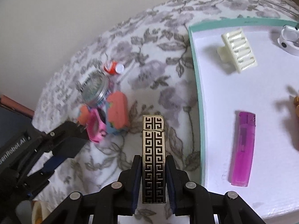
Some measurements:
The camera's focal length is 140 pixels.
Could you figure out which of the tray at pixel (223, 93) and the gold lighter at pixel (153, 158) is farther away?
the tray
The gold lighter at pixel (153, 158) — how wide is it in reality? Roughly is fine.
2 cm
